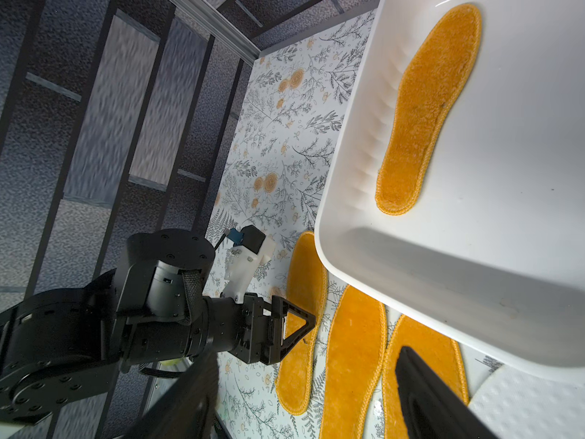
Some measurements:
[request] Please tell me the depth of the fuzzy orange foot-shaped insole at (439, 69) as seen from the camera. Use centimetres.
[reply] 28.8
[request] wrist view, fingers at the fuzzy orange foot-shaped insole at (439, 69), up or down?
[reply] up
[request] From the wrist camera, does the fuzzy orange foot-shaped insole at (439, 69) show up left or right of the gripper?
[reply] right
